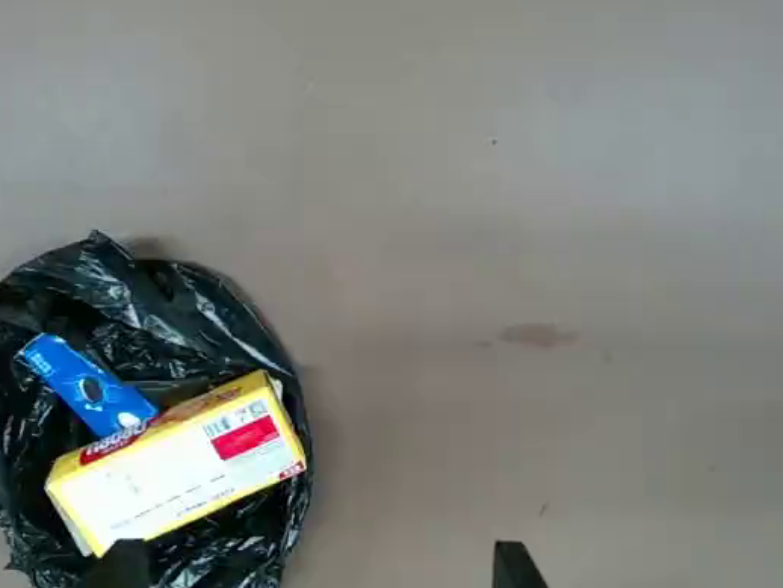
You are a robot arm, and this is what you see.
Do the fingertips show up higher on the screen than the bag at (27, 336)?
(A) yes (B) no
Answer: B
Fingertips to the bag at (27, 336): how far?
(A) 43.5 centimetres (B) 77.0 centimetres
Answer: A
